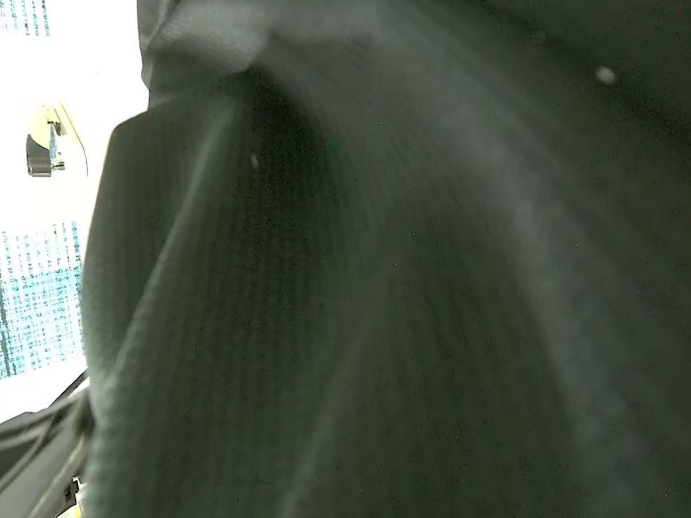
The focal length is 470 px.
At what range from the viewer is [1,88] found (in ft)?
1.87

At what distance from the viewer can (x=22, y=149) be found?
0.60m

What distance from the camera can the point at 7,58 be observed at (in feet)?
1.86

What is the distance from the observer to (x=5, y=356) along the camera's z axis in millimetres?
650

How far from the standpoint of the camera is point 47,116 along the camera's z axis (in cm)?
53.9

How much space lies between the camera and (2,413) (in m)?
0.66

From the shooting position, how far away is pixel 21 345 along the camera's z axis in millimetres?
660

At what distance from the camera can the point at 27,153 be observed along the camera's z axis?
1.570ft
